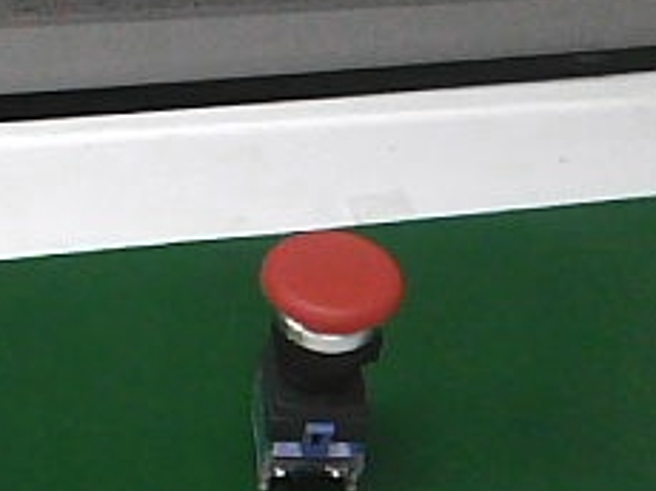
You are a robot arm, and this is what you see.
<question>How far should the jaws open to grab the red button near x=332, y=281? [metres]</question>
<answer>approx. 0.038 metres</answer>
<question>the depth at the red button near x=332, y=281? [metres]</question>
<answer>approx. 0.379 metres</answer>
